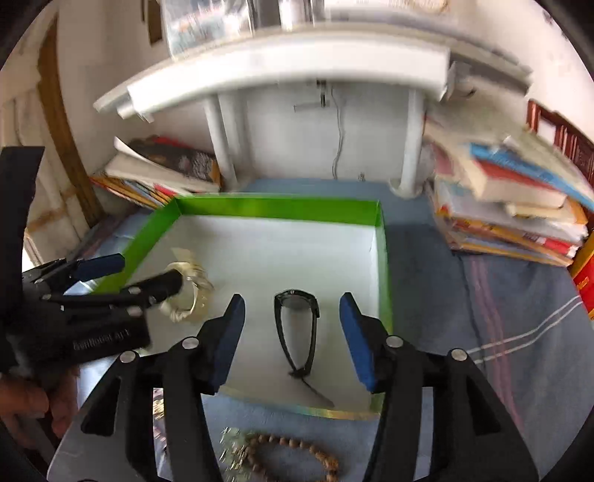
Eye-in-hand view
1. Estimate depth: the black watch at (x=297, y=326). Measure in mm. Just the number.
202
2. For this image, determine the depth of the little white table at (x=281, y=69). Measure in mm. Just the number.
114
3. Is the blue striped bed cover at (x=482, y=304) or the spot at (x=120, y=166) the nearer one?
blue striped bed cover at (x=482, y=304)
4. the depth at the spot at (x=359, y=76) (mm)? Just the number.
112
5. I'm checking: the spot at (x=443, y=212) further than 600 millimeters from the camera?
nope
